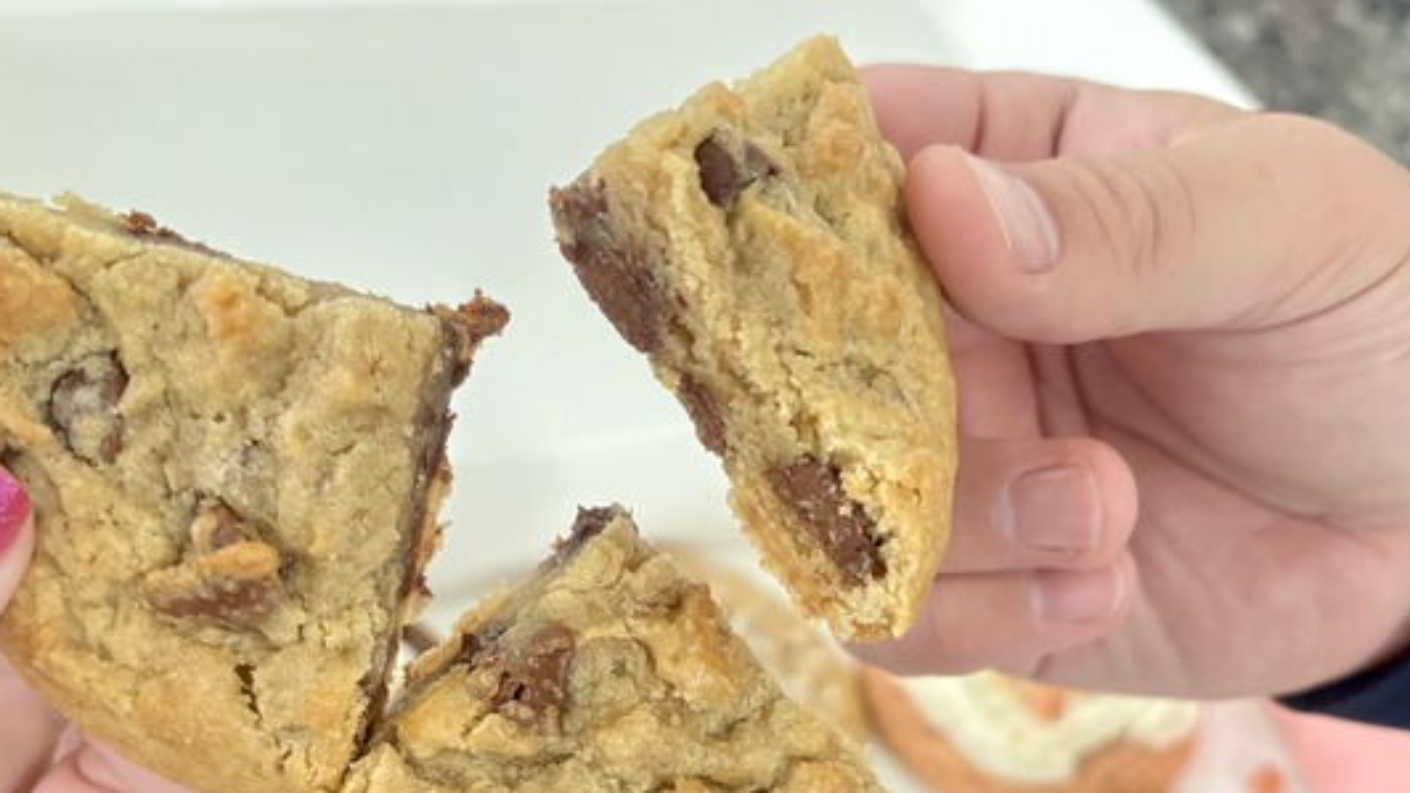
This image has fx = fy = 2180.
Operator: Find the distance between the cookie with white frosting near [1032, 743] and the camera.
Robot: Roughly 0.436 meters.
